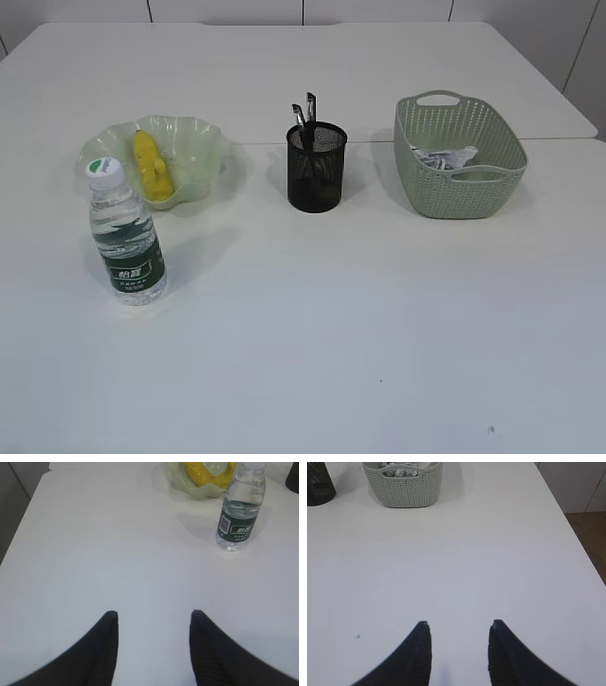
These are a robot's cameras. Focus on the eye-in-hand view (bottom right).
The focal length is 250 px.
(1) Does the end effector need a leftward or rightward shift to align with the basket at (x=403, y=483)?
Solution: Left.
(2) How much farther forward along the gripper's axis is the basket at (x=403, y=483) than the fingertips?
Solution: ~16.2in.
